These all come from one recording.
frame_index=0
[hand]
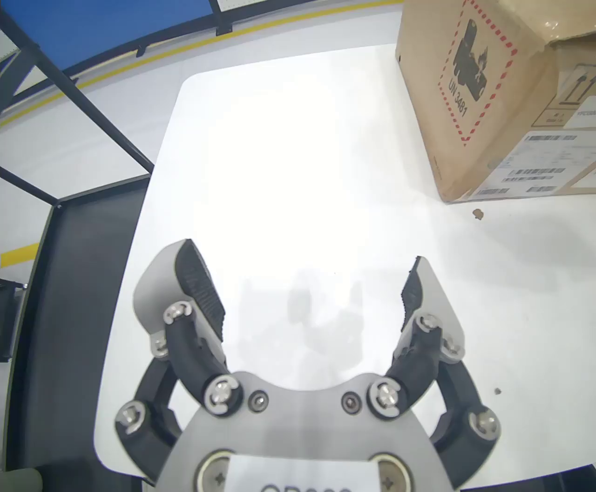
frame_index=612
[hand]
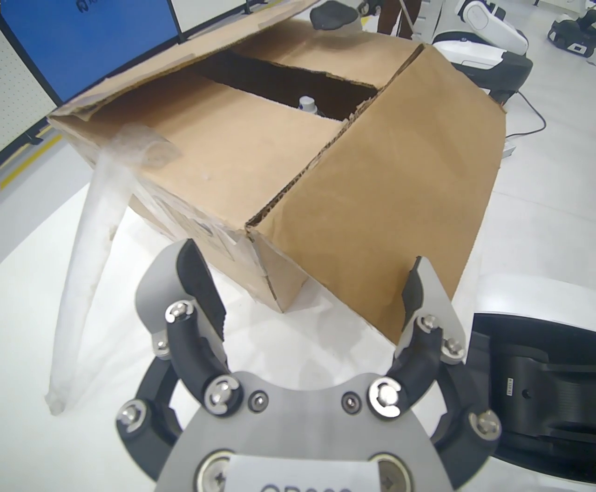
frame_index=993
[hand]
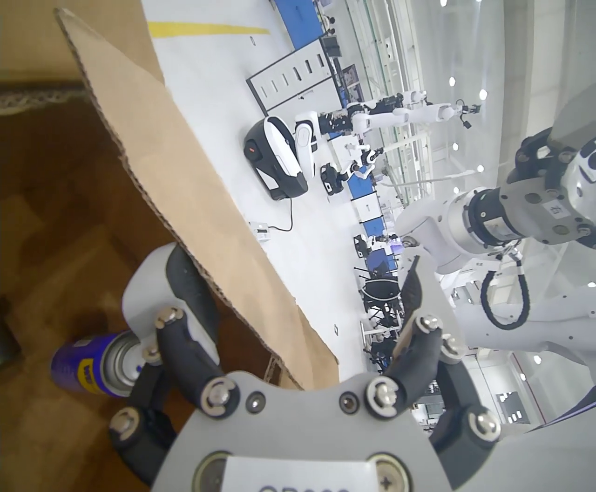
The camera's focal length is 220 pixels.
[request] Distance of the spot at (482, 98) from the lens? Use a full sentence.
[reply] From the viewpoint of this photo, the spot at (482, 98) is 589.4 cm away.
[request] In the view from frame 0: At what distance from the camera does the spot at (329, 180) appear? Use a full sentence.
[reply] The estimated depth of the spot at (329, 180) from the camera is 28.2 cm.
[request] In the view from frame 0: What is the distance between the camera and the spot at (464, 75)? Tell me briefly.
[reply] The spot at (464, 75) is at a depth of 18.1 cm.
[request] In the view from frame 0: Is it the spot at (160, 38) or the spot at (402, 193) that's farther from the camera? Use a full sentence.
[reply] Measured from the camera, the farther of the spot at (160, 38) and the spot at (402, 193) is the spot at (160, 38).
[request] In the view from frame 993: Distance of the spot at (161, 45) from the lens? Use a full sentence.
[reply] Looking through the camera, the spot at (161, 45) is about 127.3 cm away.
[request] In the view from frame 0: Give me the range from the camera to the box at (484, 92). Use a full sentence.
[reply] Judging by eye, the box at (484, 92) is 16.0 cm from the camera.
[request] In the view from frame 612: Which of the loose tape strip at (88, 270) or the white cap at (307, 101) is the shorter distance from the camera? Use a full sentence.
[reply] Between the loose tape strip at (88, 270) and the white cap at (307, 101), the lens is nearest to the loose tape strip.
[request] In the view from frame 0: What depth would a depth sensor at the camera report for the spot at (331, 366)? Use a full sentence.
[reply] The spot at (331, 366) lies at roughly 19.9 cm from the camera.
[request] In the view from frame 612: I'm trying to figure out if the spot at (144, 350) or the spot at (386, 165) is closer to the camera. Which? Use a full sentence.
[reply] Looking at the spot at (144, 350) and the spot at (386, 165), the camera sits closer to the spot at (386, 165).
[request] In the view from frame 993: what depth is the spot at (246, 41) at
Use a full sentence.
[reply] Relative to the camera, the spot at (246, 41) sits at a depth of 264.2 cm.
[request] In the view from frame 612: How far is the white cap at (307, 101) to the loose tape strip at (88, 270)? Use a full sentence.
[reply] Between the white cap at (307, 101) and the loose tape strip at (88, 270), the distance is 25.3 cm.
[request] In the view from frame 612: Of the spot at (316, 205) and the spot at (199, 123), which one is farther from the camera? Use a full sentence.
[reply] Of the spot at (199, 123) and the spot at (316, 205), the more remote from the camera is the spot at (199, 123).
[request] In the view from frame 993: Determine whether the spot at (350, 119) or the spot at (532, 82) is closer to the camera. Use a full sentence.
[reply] Weighing the spot at (350, 119) against the spot at (532, 82) for camera distance, the nearer is the spot at (350, 119).
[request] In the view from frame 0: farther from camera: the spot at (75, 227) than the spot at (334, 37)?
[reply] no
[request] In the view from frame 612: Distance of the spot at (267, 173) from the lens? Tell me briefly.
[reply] The depth of the spot at (267, 173) is 13.3 cm.
